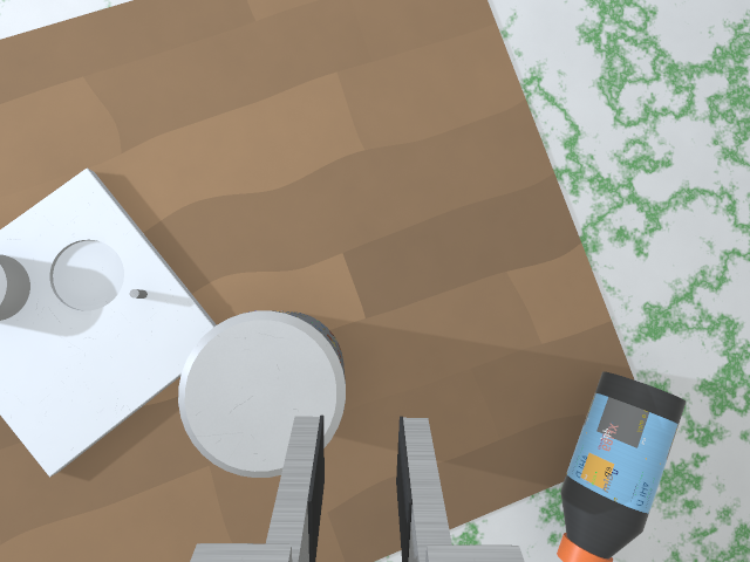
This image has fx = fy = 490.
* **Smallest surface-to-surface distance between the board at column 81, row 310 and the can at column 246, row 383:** 0.6 cm
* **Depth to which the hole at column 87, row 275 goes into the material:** 0.3 cm
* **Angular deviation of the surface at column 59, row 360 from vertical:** 90°
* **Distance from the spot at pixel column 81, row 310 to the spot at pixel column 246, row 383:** 16.1 cm
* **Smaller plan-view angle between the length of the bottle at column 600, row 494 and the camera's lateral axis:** 68°
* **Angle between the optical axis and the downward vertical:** 6°
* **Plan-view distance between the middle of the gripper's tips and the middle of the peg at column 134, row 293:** 14.0 cm
